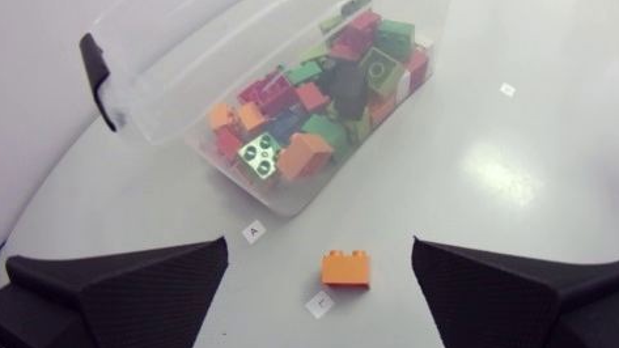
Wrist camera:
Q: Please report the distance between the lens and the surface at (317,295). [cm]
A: 21.3 cm
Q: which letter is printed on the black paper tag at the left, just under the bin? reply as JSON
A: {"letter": "A", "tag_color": "white", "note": "the tag is white, not black"}
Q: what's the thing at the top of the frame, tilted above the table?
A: It's a clear plastic bin.
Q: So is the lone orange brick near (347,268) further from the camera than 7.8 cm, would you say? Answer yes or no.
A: yes
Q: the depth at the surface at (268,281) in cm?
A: 22.6 cm
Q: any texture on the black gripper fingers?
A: Yes, their inner faces look finely ridged.
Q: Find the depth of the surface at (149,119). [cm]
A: 8.4 cm
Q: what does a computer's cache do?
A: It keeps frequently used data close at hand so it can be accessed faster.
